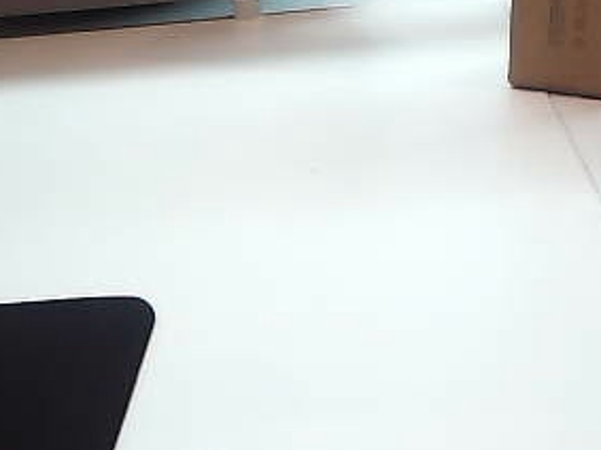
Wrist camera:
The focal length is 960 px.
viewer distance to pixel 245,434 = 0.353 meters.
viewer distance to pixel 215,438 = 0.354 meters.
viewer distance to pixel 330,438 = 0.349 meters.
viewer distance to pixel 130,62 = 0.707 meters.
